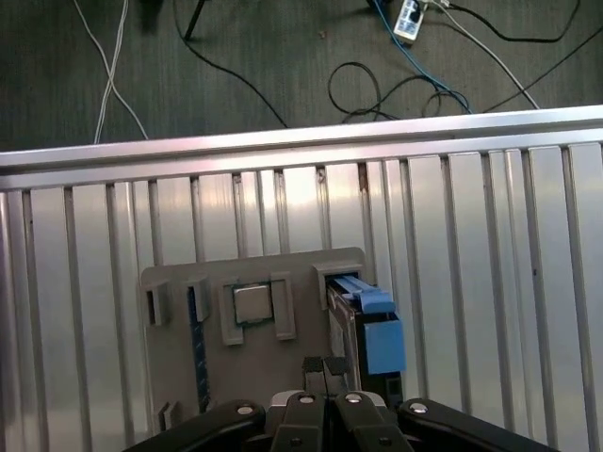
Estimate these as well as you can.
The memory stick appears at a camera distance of 328 millimetres.
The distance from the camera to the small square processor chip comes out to 334 millimetres.
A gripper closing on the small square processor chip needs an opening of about 33 millimetres.
